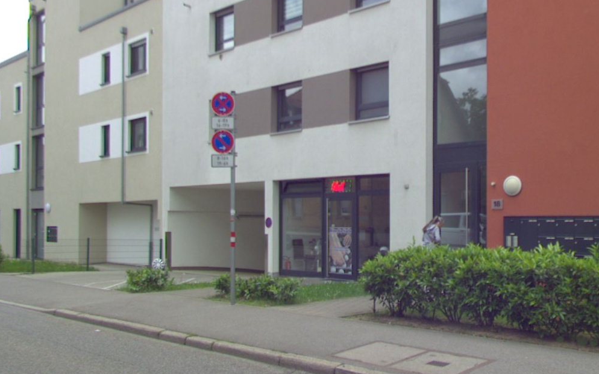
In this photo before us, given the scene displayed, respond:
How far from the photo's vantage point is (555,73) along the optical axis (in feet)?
37.7

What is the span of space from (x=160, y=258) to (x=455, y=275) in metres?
17.9

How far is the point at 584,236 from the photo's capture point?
426 inches

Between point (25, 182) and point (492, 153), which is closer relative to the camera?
point (492, 153)

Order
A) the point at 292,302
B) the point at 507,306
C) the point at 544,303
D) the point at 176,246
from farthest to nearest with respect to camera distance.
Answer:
the point at 176,246 → the point at 292,302 → the point at 507,306 → the point at 544,303

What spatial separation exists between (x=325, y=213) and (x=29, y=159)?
1992cm

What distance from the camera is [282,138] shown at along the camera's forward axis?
56.2 ft

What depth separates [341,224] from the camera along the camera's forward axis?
19.2 m

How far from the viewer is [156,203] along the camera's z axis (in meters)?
24.5

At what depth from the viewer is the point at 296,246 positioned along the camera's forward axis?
17927mm

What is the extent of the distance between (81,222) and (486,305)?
22.4 m

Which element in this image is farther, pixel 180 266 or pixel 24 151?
pixel 24 151

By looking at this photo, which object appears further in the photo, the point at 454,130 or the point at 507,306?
the point at 454,130

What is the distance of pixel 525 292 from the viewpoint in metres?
7.03

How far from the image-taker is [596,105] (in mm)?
10854

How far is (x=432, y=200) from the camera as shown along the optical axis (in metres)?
13.7

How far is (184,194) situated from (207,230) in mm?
1584

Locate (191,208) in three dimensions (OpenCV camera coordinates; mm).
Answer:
(-3773, 747, 21919)

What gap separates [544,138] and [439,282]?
5116 mm

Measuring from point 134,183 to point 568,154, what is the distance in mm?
16451

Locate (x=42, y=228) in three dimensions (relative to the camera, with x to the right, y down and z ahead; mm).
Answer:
(-11797, 1913, 29060)

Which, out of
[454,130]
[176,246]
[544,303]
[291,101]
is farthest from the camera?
[176,246]

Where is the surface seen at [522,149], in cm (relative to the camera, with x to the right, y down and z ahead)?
(455, -76, 1192)
